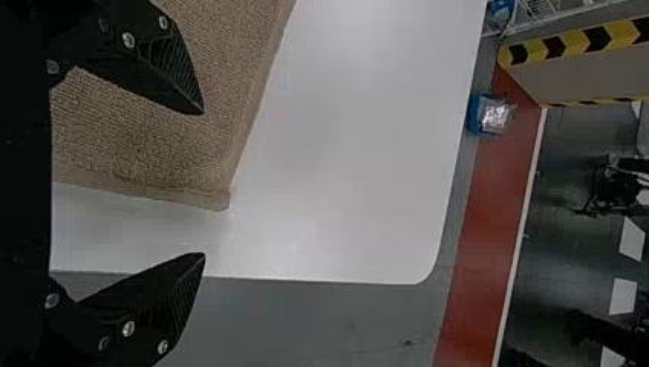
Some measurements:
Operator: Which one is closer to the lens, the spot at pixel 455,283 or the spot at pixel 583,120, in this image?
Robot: the spot at pixel 455,283
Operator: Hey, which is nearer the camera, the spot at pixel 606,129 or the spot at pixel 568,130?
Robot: the spot at pixel 568,130
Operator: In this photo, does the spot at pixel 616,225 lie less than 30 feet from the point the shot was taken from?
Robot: yes
